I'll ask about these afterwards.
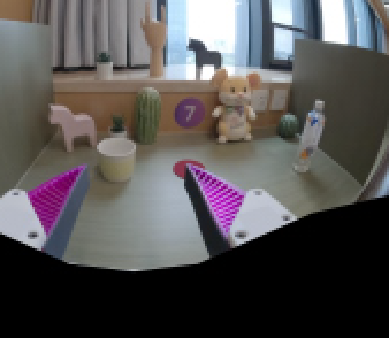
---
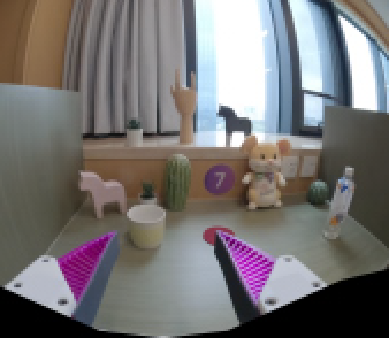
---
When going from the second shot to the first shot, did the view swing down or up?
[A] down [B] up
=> [A] down
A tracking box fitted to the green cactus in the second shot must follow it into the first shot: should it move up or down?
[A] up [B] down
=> [A] up
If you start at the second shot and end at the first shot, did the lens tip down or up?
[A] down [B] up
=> [A] down
